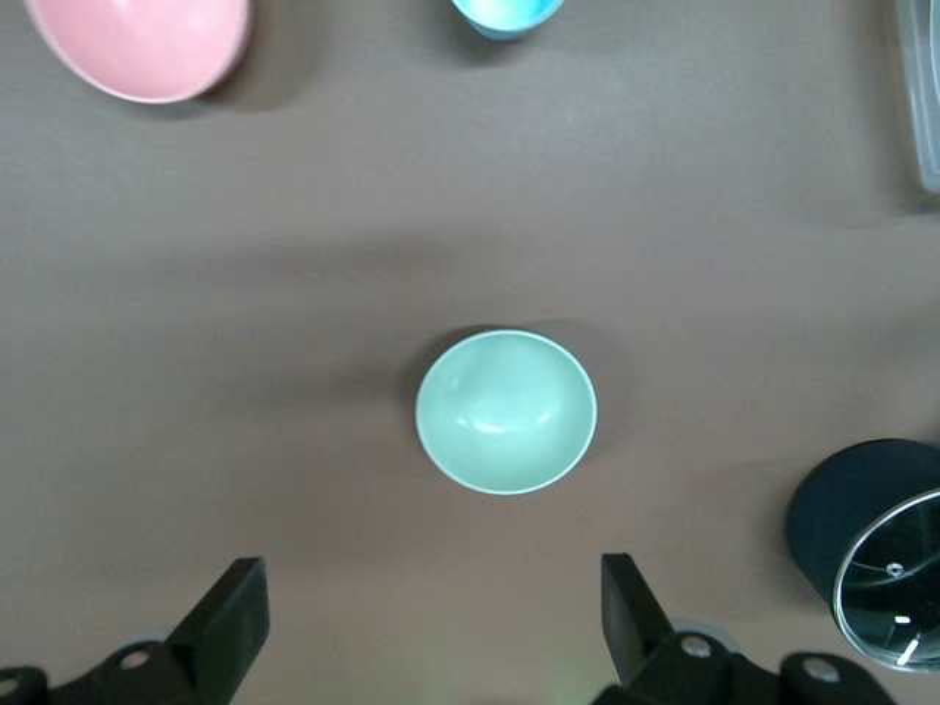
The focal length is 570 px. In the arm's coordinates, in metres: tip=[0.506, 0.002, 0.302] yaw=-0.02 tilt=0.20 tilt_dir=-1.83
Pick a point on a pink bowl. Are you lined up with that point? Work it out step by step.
Pink bowl: at (138, 50)
Spot straight below the gripper: (473, 312)
Offset right in the image ≈ -0.224 m
Offset up in the image ≈ 0.191 m
Image right, in the arm's axes = (cos(yaw), sin(yaw)) = (cos(-0.02), sin(-0.02)) = (1.000, -0.020)
Image up, in the arm's axes = (-sin(yaw), cos(yaw)) = (0.020, 1.000)
Move = offset right · image right + offset up · image up = -0.224 · (1.000, -0.020) + 0.191 · (0.020, 1.000) = (-0.220, 0.195) m
Target = tip + move = (0.506, 0.002) + (-0.220, 0.195) = (0.286, 0.197) m
Length of the move = √((-0.220)² + 0.195²) = 0.294 m
Lined up (within 0.02 m)? 0.294 ≥ 0.02, so no
